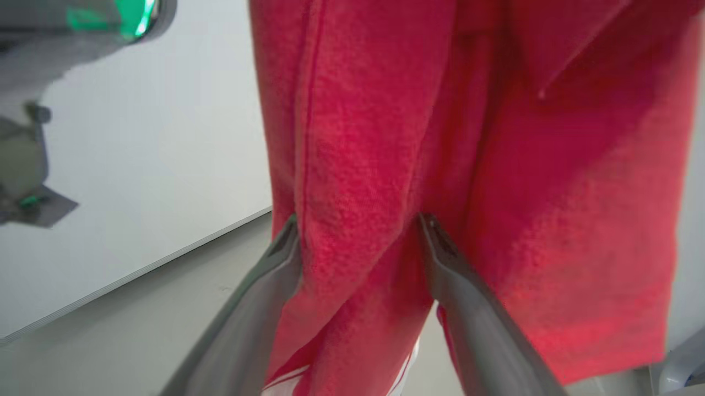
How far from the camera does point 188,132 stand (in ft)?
1.747

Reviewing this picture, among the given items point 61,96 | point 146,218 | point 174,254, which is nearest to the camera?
point 61,96

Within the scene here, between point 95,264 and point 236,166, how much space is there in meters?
0.332

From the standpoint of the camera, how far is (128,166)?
1.535 ft

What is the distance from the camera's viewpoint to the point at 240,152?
2.124 feet

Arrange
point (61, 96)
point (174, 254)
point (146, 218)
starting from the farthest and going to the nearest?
1. point (174, 254)
2. point (146, 218)
3. point (61, 96)

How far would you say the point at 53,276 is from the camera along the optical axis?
427 mm

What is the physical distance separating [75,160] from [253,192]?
364 millimetres

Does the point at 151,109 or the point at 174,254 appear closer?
the point at 151,109

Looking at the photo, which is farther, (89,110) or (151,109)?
(151,109)

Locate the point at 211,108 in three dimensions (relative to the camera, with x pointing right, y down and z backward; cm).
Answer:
(-28.8, -22.2, -55.2)

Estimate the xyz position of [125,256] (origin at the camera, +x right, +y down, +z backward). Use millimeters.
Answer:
(-448, 79, -525)

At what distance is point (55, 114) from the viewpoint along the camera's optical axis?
34.5 centimetres

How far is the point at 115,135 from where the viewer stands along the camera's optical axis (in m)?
0.426

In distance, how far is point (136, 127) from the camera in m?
0.450

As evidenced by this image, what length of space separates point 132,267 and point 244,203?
27.4 cm

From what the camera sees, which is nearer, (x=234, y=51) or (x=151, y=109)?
(x=151, y=109)

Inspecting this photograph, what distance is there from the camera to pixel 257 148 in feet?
2.218

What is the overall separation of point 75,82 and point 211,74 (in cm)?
22.6

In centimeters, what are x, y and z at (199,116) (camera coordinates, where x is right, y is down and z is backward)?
(-30.6, -20.1, -53.8)

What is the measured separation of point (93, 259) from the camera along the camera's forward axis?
1.564 ft

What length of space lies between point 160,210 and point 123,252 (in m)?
0.104

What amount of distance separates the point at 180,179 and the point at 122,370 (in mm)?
352
